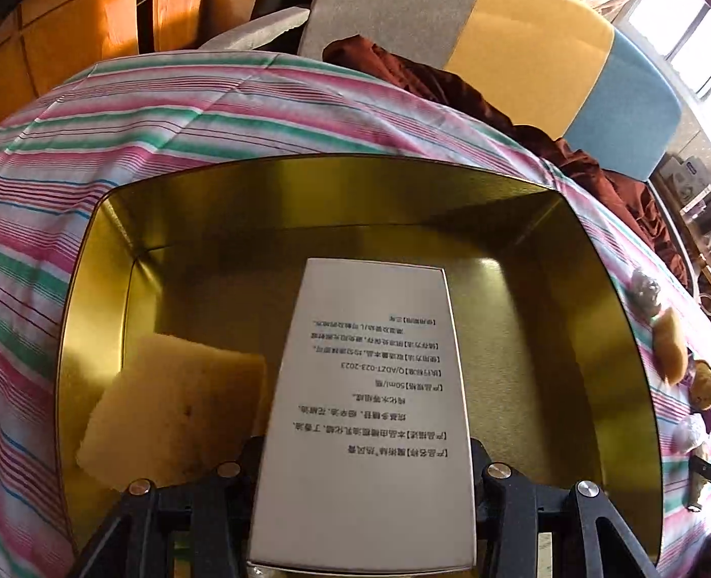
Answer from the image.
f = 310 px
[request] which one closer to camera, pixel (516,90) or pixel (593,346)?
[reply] pixel (593,346)
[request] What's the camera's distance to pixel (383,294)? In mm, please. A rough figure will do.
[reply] 98
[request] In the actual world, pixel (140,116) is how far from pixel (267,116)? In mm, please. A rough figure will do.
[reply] 131
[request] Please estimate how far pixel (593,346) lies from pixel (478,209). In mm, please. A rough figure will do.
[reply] 117
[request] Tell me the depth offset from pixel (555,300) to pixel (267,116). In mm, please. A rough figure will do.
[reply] 44
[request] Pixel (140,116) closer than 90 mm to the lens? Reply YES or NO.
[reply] NO
